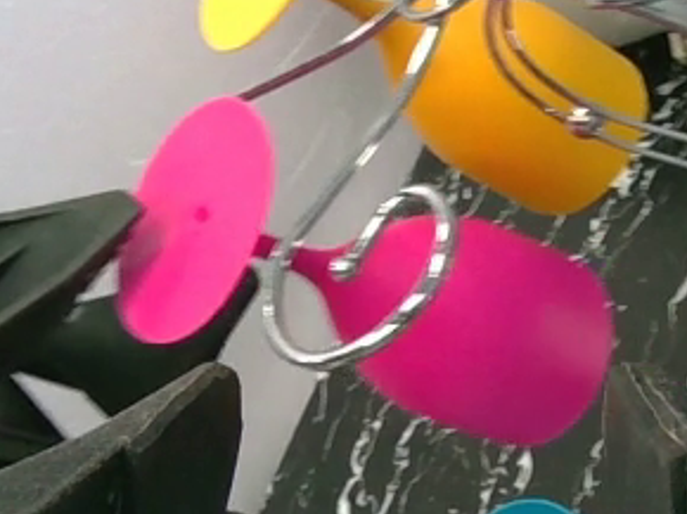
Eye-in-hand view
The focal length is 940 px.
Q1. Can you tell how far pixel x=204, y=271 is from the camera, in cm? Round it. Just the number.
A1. 26

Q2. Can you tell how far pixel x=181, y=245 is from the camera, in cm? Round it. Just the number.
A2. 28

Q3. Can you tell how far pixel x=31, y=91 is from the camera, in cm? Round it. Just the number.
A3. 72

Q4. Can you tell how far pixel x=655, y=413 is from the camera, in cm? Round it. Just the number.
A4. 11

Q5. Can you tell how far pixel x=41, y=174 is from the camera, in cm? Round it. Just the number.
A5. 73

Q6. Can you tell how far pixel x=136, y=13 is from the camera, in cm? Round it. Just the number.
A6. 75

